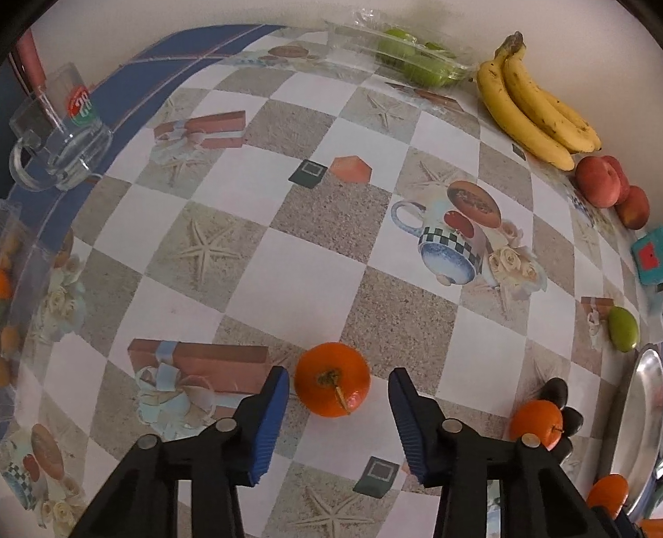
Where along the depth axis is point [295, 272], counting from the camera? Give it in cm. ~16.0 centimetres
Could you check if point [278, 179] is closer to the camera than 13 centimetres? No
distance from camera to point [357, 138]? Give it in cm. ~20.6 centimetres
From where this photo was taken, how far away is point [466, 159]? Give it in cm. ~21.5 centimetres
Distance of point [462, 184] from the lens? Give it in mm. ~203 millimetres
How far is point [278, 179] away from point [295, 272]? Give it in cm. ~7.1 centimetres
